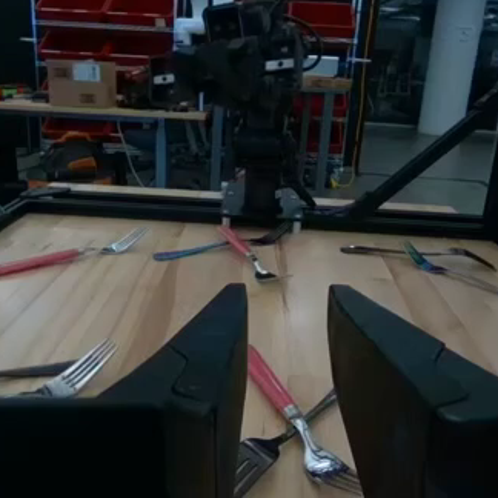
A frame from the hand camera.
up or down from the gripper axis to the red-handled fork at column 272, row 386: Down.
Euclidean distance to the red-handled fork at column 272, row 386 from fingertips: 30 cm.
